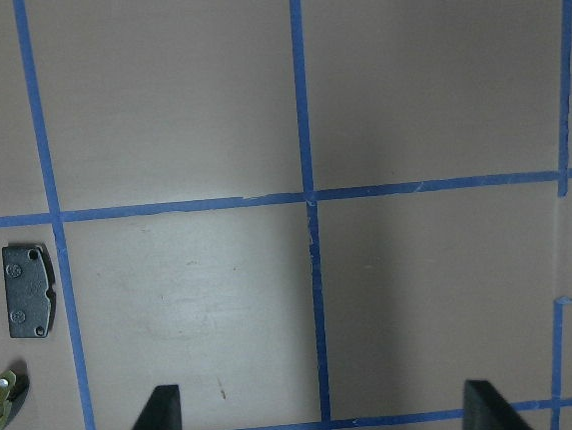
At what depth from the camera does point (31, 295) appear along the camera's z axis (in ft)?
1.45

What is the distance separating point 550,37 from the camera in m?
0.42

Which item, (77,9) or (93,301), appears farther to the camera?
(93,301)

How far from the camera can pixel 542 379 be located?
48.4cm

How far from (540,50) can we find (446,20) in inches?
3.60

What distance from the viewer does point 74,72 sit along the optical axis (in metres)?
0.42

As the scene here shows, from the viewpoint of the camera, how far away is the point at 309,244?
17.83 inches

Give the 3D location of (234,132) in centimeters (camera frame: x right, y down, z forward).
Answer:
(-4.8, -7.6, 43.2)

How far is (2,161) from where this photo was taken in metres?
0.43

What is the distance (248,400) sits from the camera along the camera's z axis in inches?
18.94

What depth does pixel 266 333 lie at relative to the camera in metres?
0.47

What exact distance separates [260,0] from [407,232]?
0.825 ft

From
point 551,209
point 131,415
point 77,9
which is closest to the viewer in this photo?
point 77,9

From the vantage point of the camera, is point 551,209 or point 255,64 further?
point 551,209

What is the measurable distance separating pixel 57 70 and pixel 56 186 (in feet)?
0.34

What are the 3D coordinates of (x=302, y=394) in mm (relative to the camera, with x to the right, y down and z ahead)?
(18, 186, 481)

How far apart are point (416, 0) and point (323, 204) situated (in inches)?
7.80

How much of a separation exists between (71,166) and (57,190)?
0.088 ft

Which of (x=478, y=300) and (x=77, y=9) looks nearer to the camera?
(x=77, y=9)

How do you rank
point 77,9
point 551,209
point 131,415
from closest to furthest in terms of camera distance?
point 77,9
point 551,209
point 131,415

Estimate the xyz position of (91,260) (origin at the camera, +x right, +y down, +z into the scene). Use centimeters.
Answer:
(-18.8, 4.4, 45.1)

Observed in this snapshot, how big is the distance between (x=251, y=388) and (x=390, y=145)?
0.922 feet

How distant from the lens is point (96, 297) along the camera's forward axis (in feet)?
1.50
